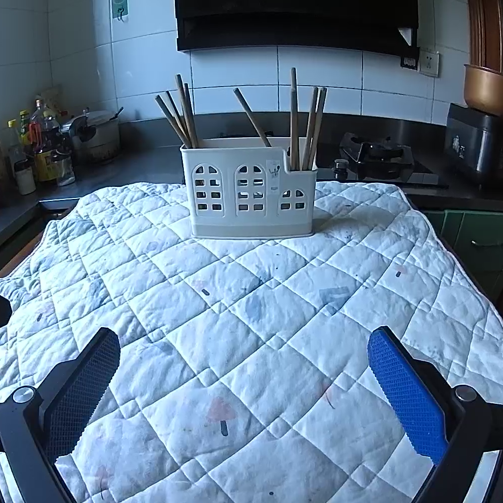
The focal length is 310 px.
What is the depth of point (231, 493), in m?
0.167
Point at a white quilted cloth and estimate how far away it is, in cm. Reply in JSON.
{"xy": [243, 426], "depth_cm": 21.9}
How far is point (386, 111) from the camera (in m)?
1.060
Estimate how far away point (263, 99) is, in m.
1.089
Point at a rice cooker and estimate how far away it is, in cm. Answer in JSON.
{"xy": [93, 132], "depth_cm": 95.0}
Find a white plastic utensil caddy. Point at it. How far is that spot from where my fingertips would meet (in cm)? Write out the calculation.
Where the fingertips would meet: pixel (243, 329), depth: about 12.9 cm
White plastic utensil caddy: pixel (243, 193), depth: about 44.4 cm
Ahead = object depth - fingertip depth = 44.4 - 12.9 = 31.5 cm
Right of the fingertips: about 0.3 cm
Down from the fingertips: about -10.9 cm
Total distance = sqrt(ahead^2 + right^2 + down^2) = sqrt(31.5^2 + 0.3^2 + (-10.9)^2) = 33.3 cm
